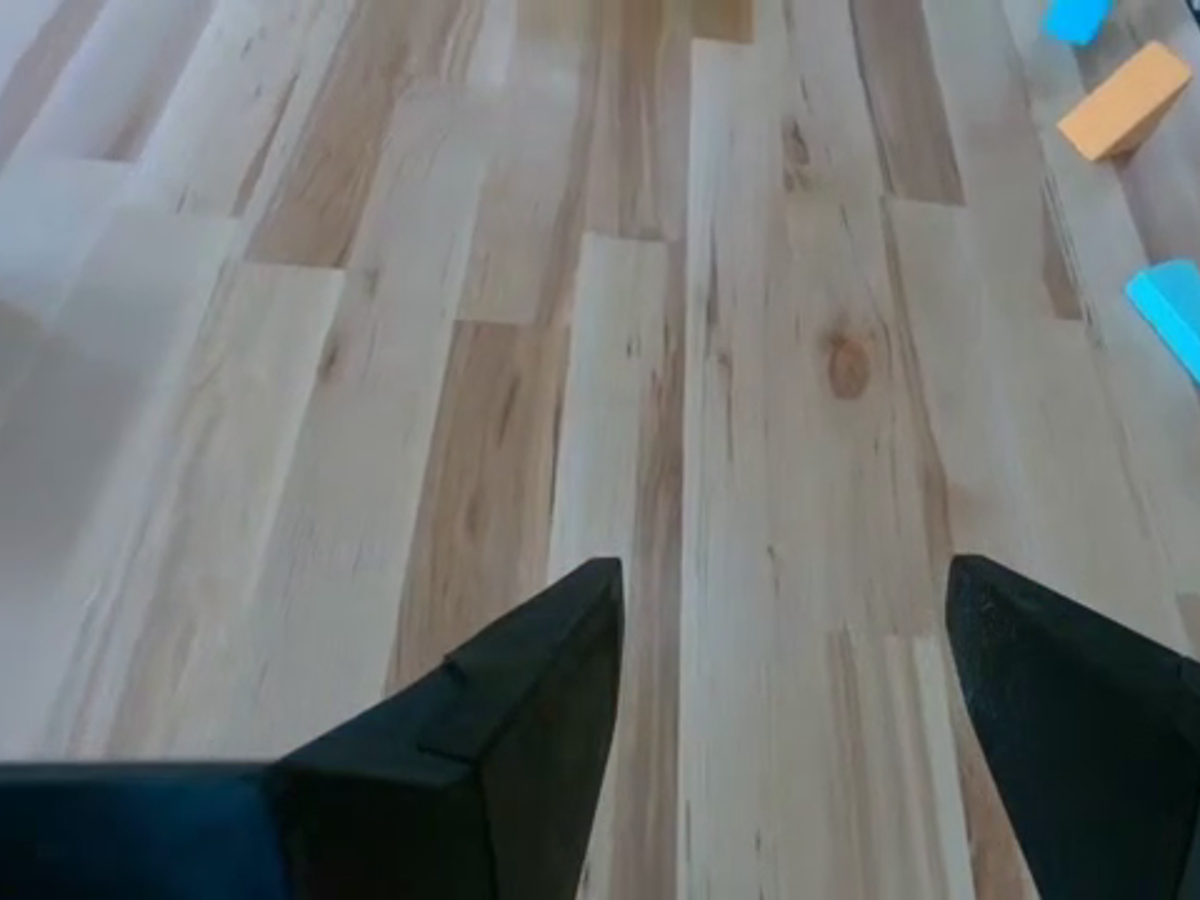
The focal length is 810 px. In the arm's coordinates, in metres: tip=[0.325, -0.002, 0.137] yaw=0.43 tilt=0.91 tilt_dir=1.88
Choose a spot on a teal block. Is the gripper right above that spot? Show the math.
Teal block: at (1198, 326)
Going straight down, the gripper lands at: (685, 789)
Offset right in the image ≈ 0.216 m
Offset up in the image ≈ 0.189 m
Image right, in the arm's axes = (cos(yaw), sin(yaw)) = (cos(0.43), sin(0.43)) = (0.909, 0.417)
Image up, in the arm's axes = (-sin(yaw), cos(yaw)) = (-0.417, 0.909)
Move = offset right × image right + offset up × image up = 0.216 × (0.909, 0.417) + 0.189 × (-0.417, 0.909) = (0.118, 0.262) m
Target = tip + move = (0.325, -0.002) + (0.118, 0.262) = (0.443, 0.260) m
Distance to move = √(0.118² + 0.262²) = 0.287 m
Lined up (within 0.02 m)? 0.287 ≥ 0.02, so no
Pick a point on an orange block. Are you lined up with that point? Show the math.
Orange block: at (1126, 101)
Going straight down, the gripper lands at: (685, 789)
Offset right in the image ≈ 0.213 m
Offset up in the image ≈ 0.326 m
Image right, in the arm's axes = (cos(yaw), sin(yaw)) = (cos(0.43), sin(0.43)) = (0.909, 0.417)
Image up, in the arm's axes = (-sin(yaw), cos(yaw)) = (-0.417, 0.909)
Move = offset right × image right + offset up × image up = 0.213 × (0.909, 0.417) + 0.326 × (-0.417, 0.909) = (0.058, 0.385) m
Target = tip + move = (0.325, -0.002) + (0.058, 0.385) = (0.383, 0.383) m
Distance to move = √(0.058² + 0.385²) = 0.389 m
Lined up (within 0.02 m)? 0.389 ≥ 0.02, so no
